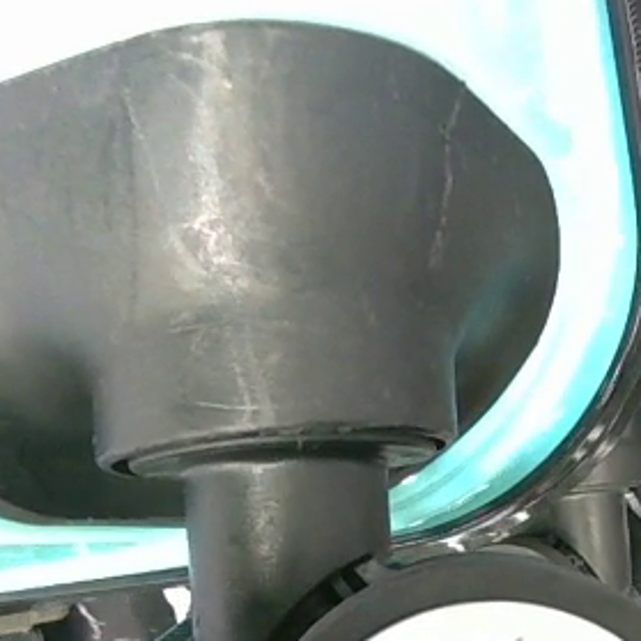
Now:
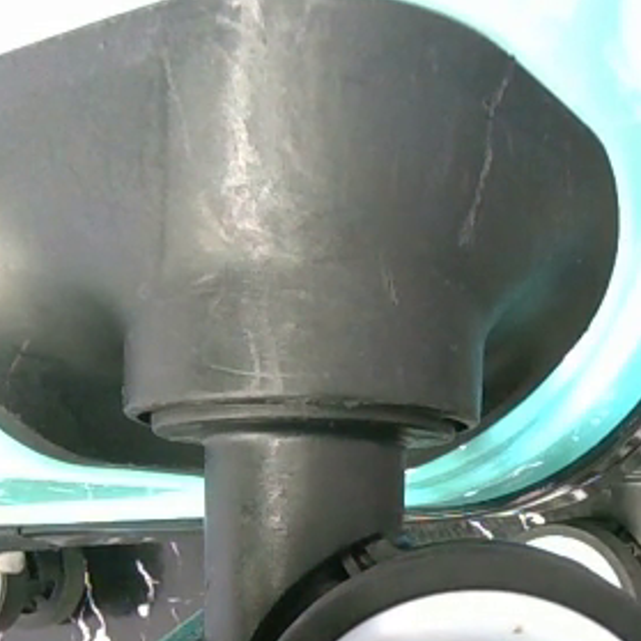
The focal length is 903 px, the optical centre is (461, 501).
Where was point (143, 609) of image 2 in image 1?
out of view
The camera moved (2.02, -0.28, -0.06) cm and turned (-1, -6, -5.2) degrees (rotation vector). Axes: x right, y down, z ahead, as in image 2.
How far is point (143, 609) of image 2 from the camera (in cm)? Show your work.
Match in image 1: out of view, so can't triangulate
Estimated depth ≈ 41.5 cm
